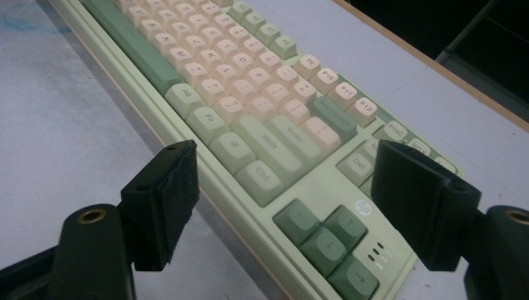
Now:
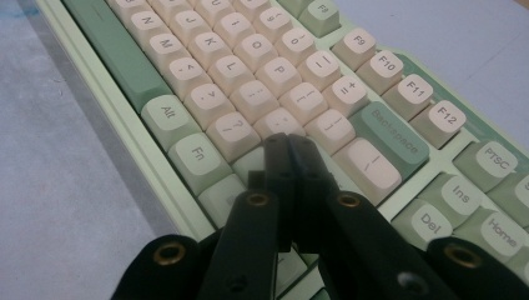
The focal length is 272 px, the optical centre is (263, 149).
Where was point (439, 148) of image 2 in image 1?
[364, 127]
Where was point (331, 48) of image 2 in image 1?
[292, 66]
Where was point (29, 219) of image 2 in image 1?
[77, 164]
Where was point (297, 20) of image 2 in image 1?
[268, 48]
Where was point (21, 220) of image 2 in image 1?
[71, 165]
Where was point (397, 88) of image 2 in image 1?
[335, 89]
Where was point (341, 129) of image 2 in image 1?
[301, 110]
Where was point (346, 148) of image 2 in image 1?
[305, 121]
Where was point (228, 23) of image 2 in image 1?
[222, 45]
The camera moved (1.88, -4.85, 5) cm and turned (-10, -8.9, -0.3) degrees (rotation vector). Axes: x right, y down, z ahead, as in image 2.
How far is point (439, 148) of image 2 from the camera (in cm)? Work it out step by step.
Same point in image 1: (364, 127)
Lens distortion: small
With the camera's turn undone = (364, 127) rotated by (10, 8.9, 0.3) degrees = (420, 75)
Shift in y = 75 - 148 = -73 px
Pixels from centre = 75 - 149 = -74 px
Depth = (focal length * move down - pixels from centre * move ahead) / shift = (272 * (-4.85) - (-74) * 5) / (-73) = (-1319.2 - (-370)) / (-73) = -949.2 / (-73) = 13.0 cm
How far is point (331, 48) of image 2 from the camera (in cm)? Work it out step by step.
Same point in image 1: (292, 66)
Lens distortion: small
With the camera's turn undone = (292, 66) rotated by (10, 8.9, 0.3) degrees = (340, 7)
Shift in y = 7 - 48 = -41 px
Pixels from centre = 7 - 149 = -142 px
Depth = (focal length * move down - pixels from centre * move ahead) / shift = (272 * (-4.85) - (-142) * 5) / (-41) = (-1319.2 - (-710)) / (-41) = -609.2 / (-41) = 14.9 cm
